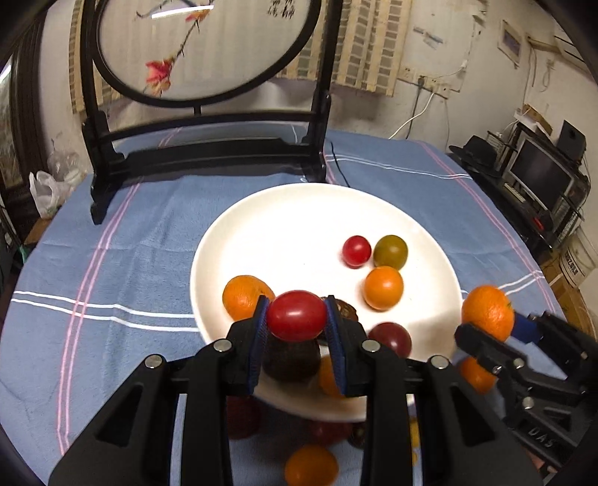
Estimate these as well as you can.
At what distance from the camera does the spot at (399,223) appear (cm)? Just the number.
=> 26.3
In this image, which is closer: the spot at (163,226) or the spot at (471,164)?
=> spot at (163,226)
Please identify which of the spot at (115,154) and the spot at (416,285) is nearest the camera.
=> spot at (416,285)
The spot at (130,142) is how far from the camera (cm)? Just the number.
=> 40.6
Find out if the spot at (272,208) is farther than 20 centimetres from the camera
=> yes
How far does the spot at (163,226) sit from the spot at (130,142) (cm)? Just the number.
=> 36.2
